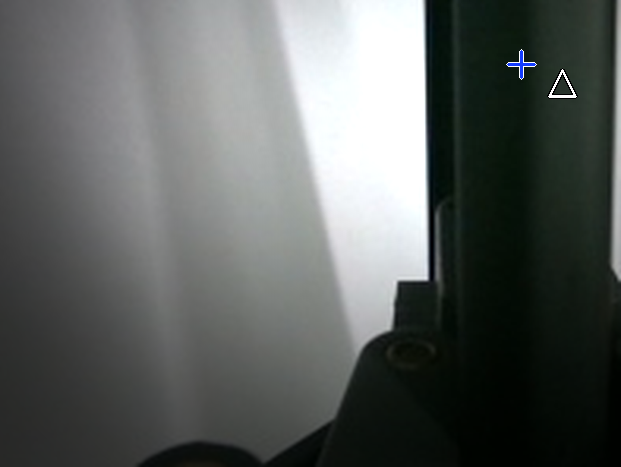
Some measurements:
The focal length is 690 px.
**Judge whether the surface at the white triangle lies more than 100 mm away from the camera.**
nope

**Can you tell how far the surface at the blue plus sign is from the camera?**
It's 50 mm away.

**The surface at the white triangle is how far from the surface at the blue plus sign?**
I'd say 4 mm.

